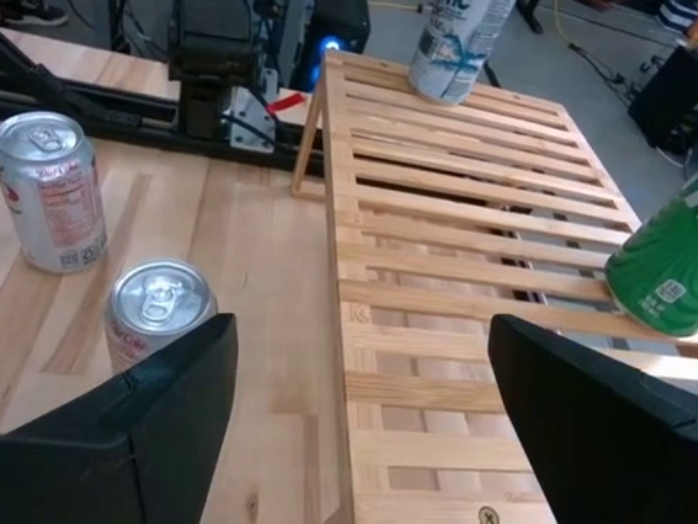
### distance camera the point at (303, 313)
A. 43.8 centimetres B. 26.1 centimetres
A

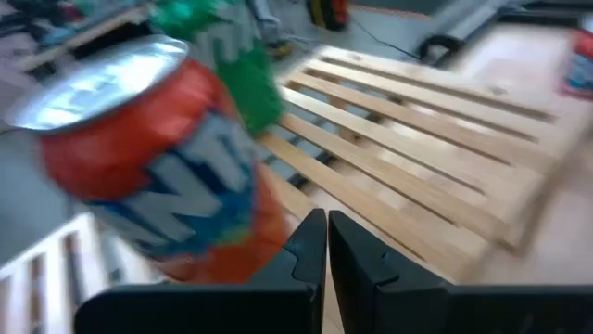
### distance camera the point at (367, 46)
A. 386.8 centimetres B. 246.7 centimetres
B

